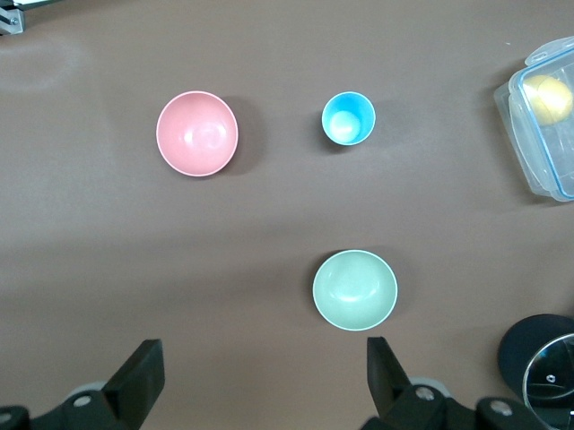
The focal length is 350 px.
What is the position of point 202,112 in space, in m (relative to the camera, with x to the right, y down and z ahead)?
(-0.147, -0.176, 0.584)

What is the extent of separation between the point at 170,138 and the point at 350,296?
410 mm

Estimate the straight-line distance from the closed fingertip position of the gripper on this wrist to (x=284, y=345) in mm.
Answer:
503

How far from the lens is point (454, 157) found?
1.869 feet

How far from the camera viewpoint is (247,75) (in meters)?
0.59

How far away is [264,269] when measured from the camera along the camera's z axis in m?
0.62

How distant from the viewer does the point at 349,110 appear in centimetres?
56.6

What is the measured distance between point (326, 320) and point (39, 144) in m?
0.62

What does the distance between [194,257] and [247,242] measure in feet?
0.34

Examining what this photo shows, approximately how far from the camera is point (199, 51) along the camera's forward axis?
0.59 meters

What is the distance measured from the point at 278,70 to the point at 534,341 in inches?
23.52

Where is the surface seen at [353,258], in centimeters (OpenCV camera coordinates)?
(11.1, 7.2, 59.8)

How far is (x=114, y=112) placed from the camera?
2.022ft

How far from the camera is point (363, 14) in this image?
21.99 inches

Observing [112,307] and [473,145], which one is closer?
[473,145]

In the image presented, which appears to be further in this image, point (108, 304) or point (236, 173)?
point (108, 304)

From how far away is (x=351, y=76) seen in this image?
571 mm

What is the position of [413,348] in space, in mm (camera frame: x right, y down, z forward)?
(221, 236, 613)

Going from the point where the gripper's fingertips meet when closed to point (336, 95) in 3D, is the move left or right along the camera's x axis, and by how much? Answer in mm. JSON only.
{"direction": "right", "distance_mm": 83}

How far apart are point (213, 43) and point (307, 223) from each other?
13.66 inches

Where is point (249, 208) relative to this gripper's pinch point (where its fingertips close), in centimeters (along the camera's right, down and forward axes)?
(-5.9, -7.4, 44.8)

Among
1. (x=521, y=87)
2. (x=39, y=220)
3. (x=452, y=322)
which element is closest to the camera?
(x=521, y=87)

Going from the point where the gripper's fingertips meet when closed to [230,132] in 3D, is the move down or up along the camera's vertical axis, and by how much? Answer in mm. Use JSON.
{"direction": "up", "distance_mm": 200}

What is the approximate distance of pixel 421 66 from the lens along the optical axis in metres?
0.56

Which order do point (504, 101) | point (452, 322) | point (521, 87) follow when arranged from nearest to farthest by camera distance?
point (521, 87), point (504, 101), point (452, 322)

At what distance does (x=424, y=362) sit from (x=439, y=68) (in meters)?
0.50
